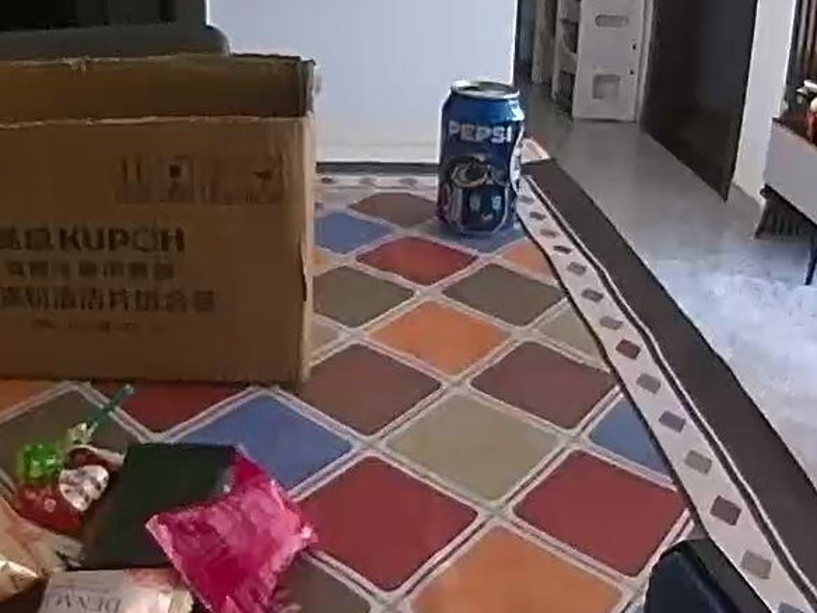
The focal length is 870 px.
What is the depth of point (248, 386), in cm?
46.5
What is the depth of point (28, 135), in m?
0.40
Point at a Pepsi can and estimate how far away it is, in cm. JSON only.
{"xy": [486, 115], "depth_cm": 60.6}
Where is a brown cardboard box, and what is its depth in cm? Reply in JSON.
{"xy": [73, 216], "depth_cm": 41.7}
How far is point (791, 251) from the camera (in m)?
2.39
